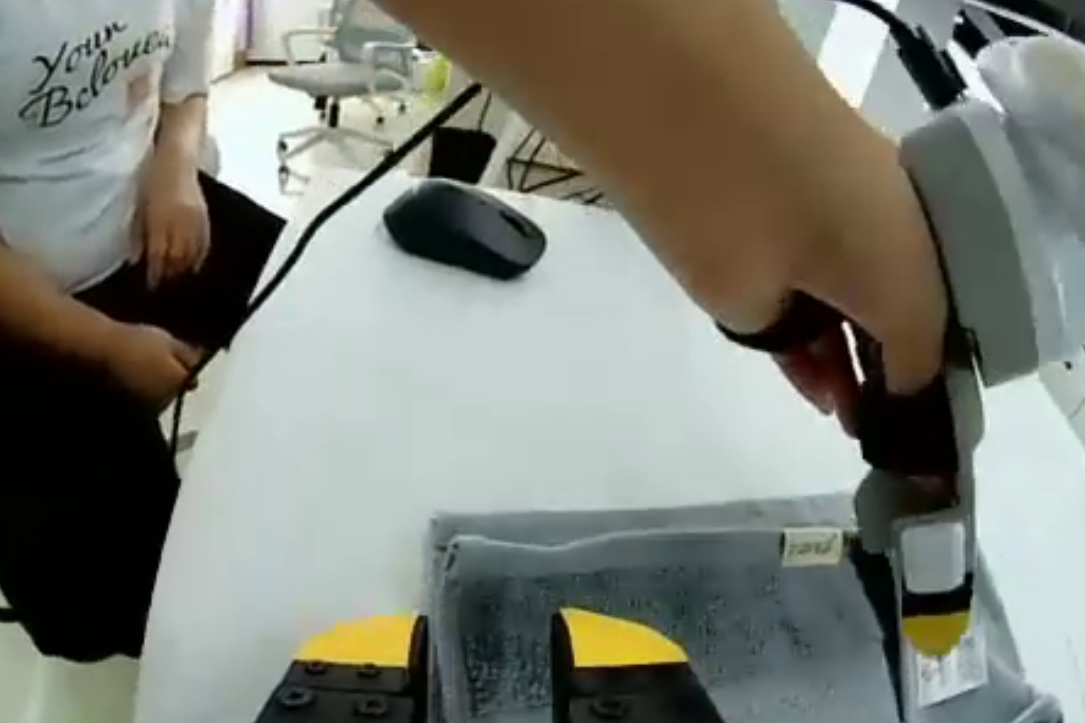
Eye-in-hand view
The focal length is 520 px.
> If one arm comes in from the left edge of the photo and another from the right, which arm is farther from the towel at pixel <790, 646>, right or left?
left
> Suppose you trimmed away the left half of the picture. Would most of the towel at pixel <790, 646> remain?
yes
